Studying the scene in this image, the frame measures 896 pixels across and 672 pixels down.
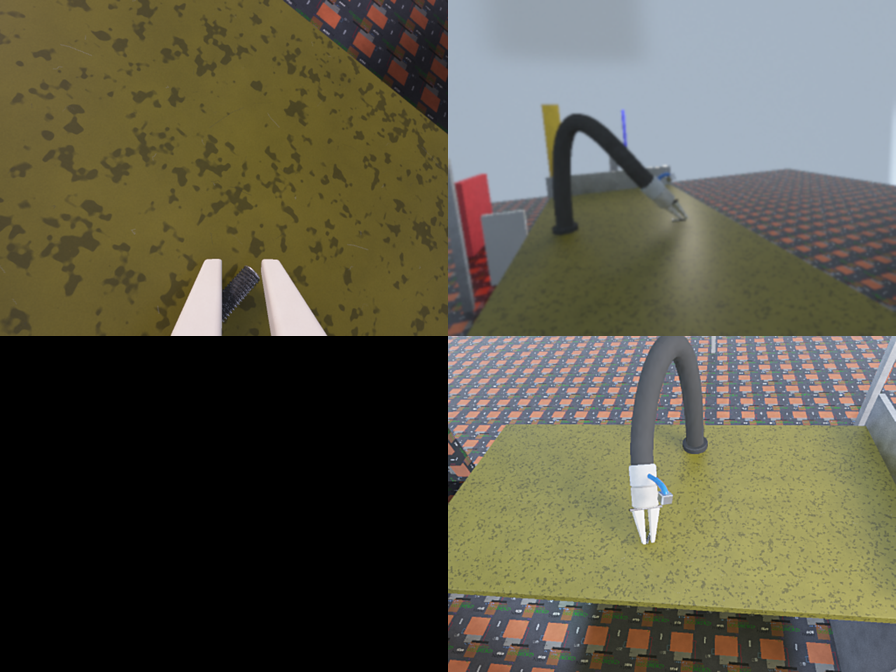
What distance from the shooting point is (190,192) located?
15.5 cm

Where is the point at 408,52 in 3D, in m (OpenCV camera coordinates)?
(0.835, -0.524, 1.426)

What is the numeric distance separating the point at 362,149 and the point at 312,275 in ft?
0.28

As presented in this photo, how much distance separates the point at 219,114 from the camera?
171 mm

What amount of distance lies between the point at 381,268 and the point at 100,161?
16.4cm

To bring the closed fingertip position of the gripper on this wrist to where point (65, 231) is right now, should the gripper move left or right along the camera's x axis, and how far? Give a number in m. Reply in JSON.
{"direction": "left", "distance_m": 0.075}

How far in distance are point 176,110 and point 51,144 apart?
0.06 metres

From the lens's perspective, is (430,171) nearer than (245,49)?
No

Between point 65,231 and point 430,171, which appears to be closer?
point 65,231

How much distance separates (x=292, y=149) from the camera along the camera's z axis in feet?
0.59

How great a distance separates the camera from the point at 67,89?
0.15m

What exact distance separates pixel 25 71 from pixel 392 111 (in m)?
0.22

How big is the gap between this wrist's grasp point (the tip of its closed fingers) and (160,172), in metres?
0.06

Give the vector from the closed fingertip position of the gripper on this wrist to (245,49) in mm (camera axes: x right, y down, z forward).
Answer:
(5, -116, 44)

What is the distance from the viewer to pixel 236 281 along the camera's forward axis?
140 millimetres

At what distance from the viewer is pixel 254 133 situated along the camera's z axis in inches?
6.91

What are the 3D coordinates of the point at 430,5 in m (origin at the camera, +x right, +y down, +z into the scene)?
(1.037, -0.812, 1.579)

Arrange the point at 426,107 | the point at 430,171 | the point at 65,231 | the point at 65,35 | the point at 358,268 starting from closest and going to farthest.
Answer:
the point at 65,231 < the point at 65,35 < the point at 358,268 < the point at 430,171 < the point at 426,107

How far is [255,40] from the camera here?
0.19m

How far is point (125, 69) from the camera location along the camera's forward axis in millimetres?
160

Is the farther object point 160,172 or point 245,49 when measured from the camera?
point 245,49

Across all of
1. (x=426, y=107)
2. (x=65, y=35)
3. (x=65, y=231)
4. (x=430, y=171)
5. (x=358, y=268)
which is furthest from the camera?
(x=426, y=107)

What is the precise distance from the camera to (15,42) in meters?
0.14

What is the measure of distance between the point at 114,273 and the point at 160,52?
113 millimetres

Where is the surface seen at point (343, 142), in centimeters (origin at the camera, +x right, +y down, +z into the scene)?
(7.4, -1.6, 19.5)

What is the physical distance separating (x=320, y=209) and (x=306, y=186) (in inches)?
0.61
